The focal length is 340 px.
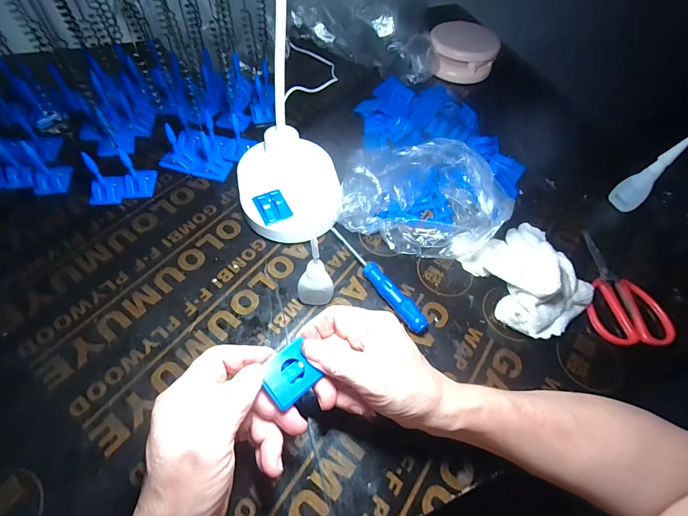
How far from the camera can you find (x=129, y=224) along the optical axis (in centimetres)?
40.1

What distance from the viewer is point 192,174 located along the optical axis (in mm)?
447

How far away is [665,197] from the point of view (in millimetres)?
470

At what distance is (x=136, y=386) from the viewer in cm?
30.5

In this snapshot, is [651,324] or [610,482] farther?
[651,324]

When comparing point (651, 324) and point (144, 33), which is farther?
point (144, 33)

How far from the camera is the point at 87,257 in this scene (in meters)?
0.374

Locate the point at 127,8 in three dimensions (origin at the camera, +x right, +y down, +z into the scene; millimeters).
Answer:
(-287, -332, 454)

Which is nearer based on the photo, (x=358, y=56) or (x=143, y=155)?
(x=143, y=155)

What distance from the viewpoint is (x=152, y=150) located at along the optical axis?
1.541 ft

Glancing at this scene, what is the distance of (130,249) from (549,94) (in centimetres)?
86.0

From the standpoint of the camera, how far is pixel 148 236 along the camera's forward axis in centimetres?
39.3

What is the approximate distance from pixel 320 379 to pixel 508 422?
143 mm

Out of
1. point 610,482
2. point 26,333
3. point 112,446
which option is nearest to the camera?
point 610,482

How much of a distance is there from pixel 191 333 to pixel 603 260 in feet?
1.548

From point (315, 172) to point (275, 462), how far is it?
12.51 inches

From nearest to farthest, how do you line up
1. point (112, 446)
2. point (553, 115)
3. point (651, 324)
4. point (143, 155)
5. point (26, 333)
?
point (112, 446), point (26, 333), point (651, 324), point (143, 155), point (553, 115)

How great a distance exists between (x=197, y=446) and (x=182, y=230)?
0.894ft

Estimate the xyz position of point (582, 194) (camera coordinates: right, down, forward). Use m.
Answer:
(0.332, -0.089, 0.475)

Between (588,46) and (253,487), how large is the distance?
0.866 m

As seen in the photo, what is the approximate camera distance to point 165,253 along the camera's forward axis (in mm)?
381

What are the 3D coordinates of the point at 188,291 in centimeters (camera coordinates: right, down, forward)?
(-16.4, 3.5, 35.8)

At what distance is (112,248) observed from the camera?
38.2 centimetres
